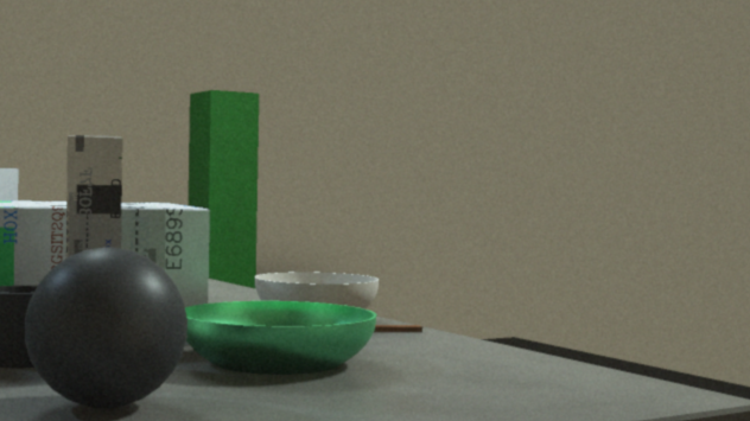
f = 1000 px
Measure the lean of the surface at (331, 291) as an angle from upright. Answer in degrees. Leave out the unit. 7
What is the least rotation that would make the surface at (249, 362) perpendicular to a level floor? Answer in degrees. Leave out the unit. 48
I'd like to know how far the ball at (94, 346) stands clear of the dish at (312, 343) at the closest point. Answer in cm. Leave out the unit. 4.4
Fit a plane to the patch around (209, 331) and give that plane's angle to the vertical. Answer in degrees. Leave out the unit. 10
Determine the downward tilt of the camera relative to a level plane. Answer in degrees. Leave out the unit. 1
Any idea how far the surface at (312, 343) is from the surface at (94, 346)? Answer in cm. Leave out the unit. 12.9
